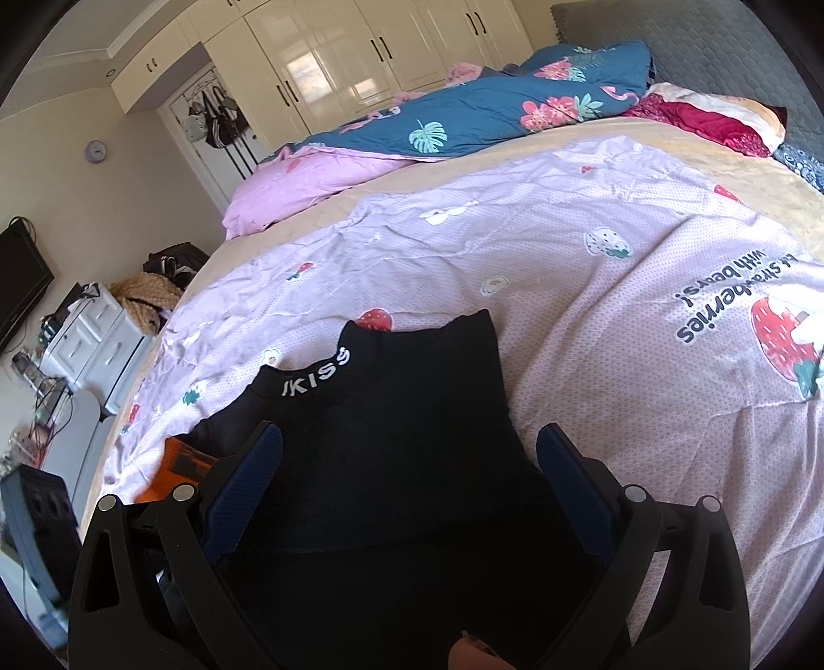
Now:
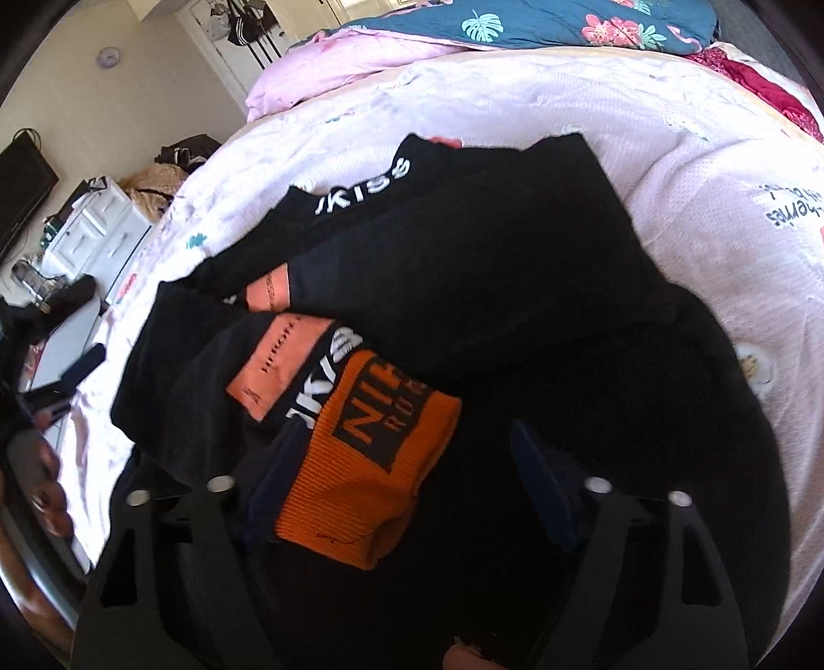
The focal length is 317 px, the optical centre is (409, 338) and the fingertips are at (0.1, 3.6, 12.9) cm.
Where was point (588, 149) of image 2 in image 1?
[491, 325]
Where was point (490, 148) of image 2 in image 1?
[413, 330]
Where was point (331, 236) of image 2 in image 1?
[295, 423]
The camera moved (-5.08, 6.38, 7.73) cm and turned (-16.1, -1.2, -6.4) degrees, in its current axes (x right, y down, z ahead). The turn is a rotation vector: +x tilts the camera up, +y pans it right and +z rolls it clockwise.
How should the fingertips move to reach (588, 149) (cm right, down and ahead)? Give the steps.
In image 1: (491, 325)
Lens distortion: too large to triangulate
Depth ≈ 17.1 cm
Right of the camera ≈ 12.9 cm
Down from the camera ≈ -13.6 cm
From the fingertips = (right, down, depth) - fingertips = (12.9, -13.6, 17.1) - (0.1, 3.6, 12.9) = (12.8, -17.2, 4.2) cm
Would closing now pinch that exact spot? no
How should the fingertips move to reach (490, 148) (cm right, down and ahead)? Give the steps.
In image 1: (413, 330)
Lens distortion: too large to triangulate
Depth ≈ 21.9 cm
Right of the camera ≈ 6.6 cm
Down from the camera ≈ -15.5 cm
From the fingertips = (right, down, depth) - fingertips = (6.6, -15.5, 21.9) - (0.1, 3.6, 12.9) = (6.5, -19.1, 9.0) cm
Would closing now pinch that exact spot? no
